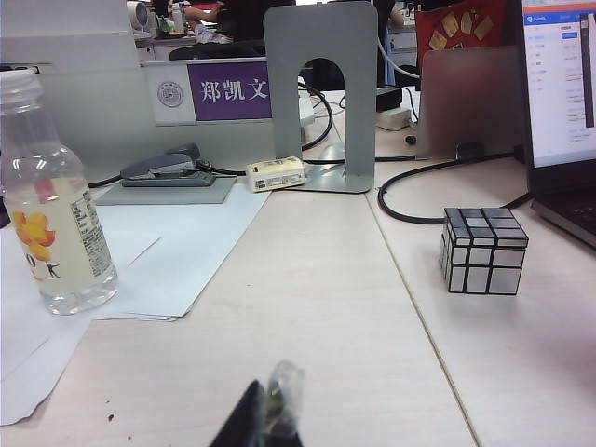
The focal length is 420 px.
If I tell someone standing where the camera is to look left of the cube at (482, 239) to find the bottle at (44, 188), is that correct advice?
yes
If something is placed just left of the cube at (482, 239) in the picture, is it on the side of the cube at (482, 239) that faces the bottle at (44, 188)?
yes
